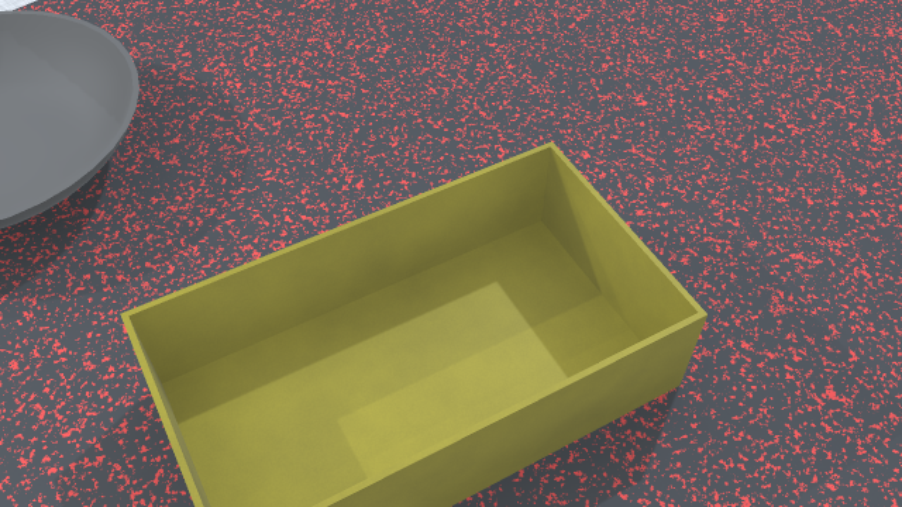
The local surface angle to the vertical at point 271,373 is 90 deg.
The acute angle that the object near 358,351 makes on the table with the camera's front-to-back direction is 61 deg.
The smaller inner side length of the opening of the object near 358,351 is 0.102m.
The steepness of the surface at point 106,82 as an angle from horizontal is 44 deg.
